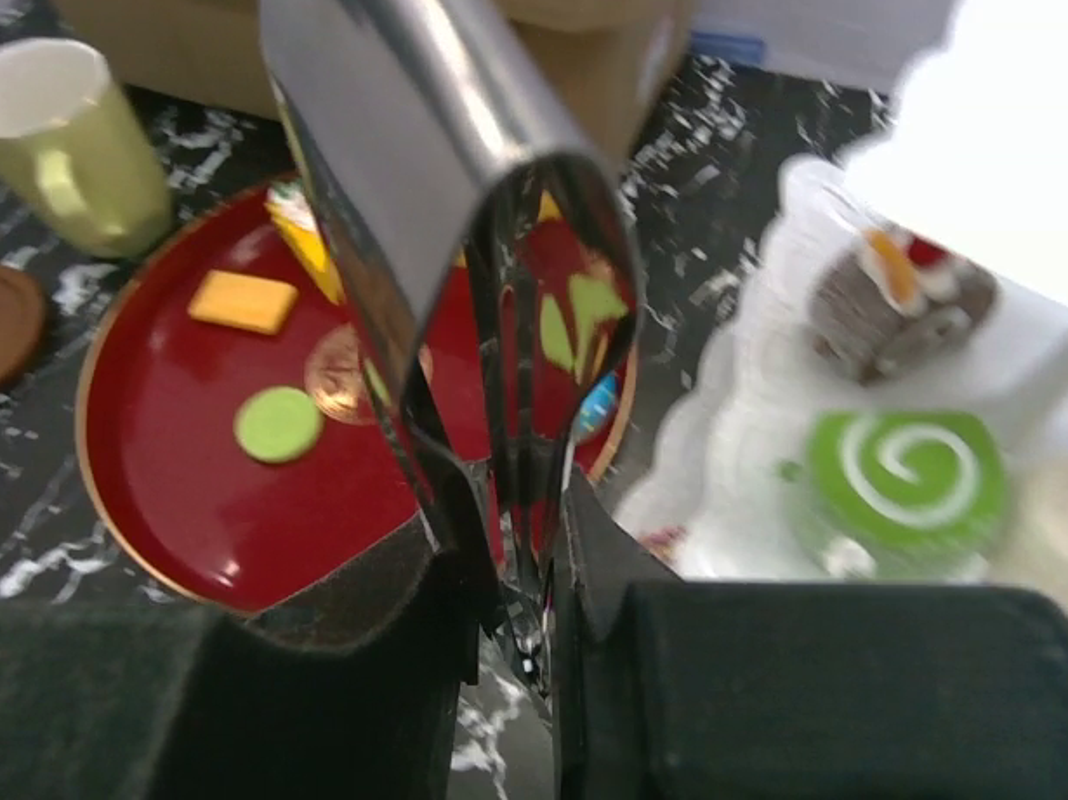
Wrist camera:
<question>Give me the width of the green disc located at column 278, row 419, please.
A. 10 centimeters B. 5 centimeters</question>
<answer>B</answer>
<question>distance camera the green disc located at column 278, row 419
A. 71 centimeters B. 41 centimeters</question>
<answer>B</answer>
